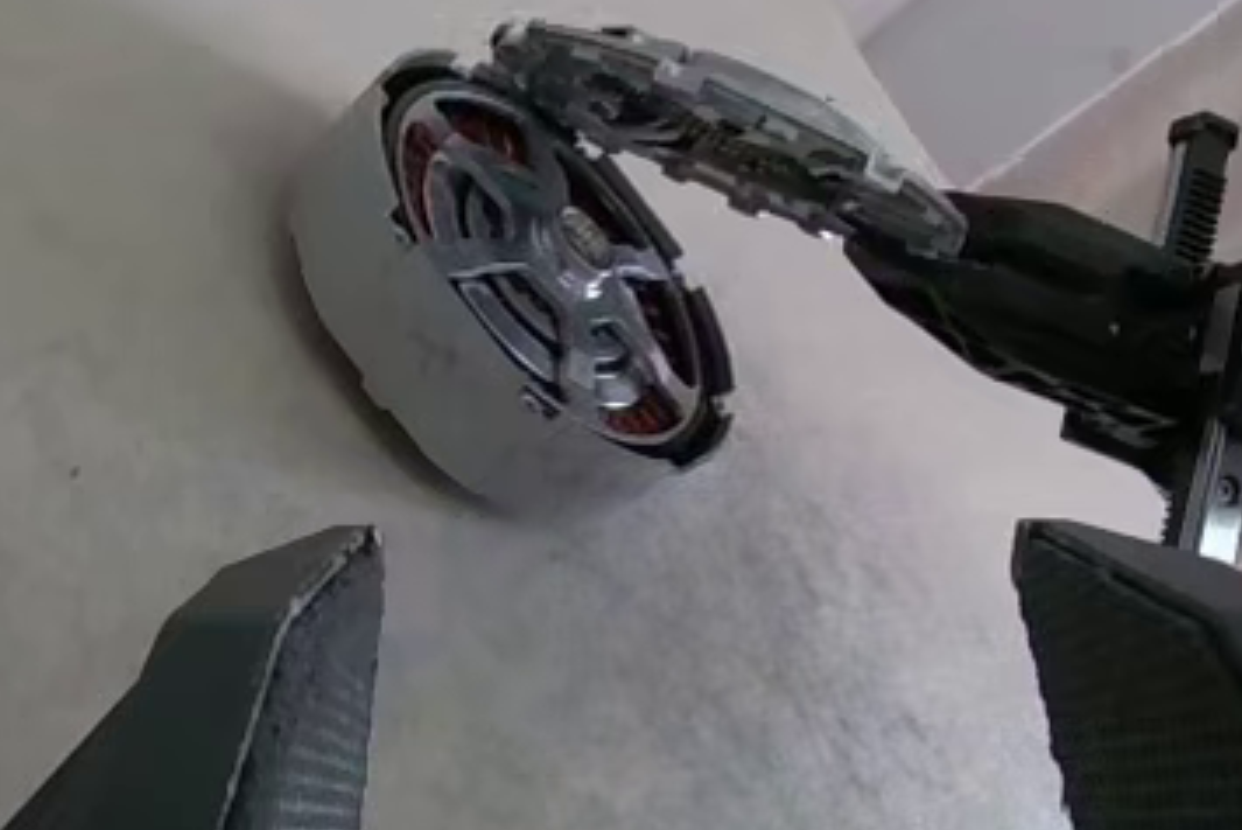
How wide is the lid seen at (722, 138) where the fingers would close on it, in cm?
2.5 centimetres or so.

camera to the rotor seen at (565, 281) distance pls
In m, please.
0.244 metres or so.

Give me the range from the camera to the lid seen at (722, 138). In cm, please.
That's 25.5 centimetres.

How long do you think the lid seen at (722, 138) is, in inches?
Roughly 3.9 inches.

